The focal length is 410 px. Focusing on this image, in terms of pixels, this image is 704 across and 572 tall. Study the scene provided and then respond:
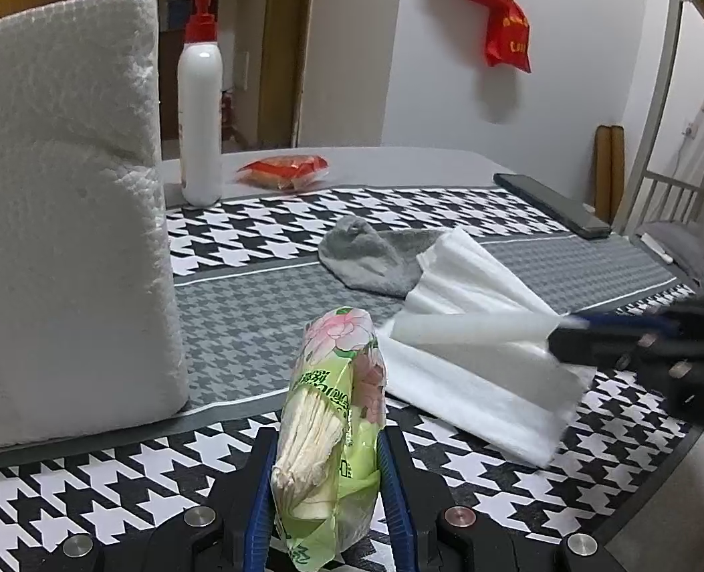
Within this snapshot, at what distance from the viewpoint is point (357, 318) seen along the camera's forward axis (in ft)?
0.437

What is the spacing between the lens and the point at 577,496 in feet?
0.490

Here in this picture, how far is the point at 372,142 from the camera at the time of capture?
145.9 centimetres

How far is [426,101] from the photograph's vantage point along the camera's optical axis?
138.9cm

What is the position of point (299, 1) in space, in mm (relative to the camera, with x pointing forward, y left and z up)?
(2222, 304, 1882)

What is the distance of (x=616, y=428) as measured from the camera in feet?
0.611

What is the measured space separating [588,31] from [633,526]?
85.51 inches

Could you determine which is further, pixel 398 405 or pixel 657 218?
pixel 657 218

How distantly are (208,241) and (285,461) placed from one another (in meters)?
0.237

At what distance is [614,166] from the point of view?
1954 millimetres

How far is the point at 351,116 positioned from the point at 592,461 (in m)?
1.605

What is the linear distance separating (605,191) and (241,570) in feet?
8.251

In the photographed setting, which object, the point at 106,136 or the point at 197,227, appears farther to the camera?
the point at 197,227

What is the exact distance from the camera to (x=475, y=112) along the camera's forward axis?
4.908ft

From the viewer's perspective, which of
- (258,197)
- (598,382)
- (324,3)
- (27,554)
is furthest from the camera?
(324,3)

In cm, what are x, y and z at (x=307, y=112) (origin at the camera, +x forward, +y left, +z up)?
(195.5, 21.5, 88.7)

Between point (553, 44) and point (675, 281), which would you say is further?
point (553, 44)

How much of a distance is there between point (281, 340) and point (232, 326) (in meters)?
0.029

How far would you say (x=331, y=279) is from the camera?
0.269 m

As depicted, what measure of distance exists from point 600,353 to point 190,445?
0.572 feet

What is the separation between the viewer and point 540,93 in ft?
5.154

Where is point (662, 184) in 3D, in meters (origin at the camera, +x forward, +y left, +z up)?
(1.356, -1.327, 0.472)

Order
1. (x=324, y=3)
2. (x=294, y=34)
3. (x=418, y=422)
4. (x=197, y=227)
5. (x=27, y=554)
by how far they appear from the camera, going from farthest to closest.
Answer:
(x=294, y=34) > (x=324, y=3) > (x=197, y=227) > (x=418, y=422) > (x=27, y=554)
